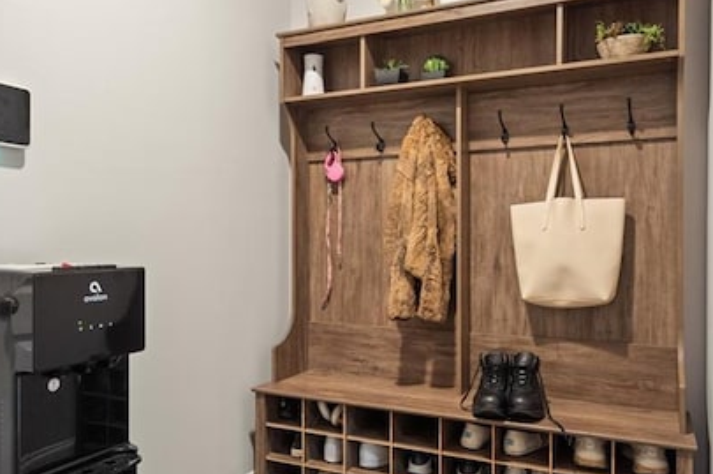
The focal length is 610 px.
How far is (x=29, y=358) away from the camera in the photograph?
1304 mm

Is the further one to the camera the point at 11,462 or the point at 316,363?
the point at 316,363

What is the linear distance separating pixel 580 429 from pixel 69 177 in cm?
171

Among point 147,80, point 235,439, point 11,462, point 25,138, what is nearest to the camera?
point 11,462

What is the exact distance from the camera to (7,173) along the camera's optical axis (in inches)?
63.4

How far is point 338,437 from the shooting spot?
7.42 feet

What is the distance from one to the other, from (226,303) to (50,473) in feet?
3.57

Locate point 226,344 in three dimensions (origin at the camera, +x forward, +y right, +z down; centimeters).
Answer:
(238, -51, 42)

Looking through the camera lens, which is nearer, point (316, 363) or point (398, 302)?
point (398, 302)

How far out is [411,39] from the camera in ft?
8.50

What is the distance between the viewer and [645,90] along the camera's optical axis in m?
2.19

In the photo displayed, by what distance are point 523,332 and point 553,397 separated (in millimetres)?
262

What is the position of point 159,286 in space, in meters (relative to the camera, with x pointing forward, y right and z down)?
(2.06, -0.66, 0.17)

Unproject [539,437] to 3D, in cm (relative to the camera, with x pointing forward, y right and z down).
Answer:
(206, 62, 68)

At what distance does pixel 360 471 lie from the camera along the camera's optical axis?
7.27 ft

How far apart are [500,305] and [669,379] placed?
63cm

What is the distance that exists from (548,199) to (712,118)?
545 millimetres

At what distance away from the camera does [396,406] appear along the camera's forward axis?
214 cm

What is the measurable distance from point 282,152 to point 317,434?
4.06 ft

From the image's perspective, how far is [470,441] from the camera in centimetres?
207

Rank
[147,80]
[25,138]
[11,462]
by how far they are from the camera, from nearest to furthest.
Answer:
[11,462]
[25,138]
[147,80]

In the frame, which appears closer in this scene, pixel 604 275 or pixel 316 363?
pixel 604 275

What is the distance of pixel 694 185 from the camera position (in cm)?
211
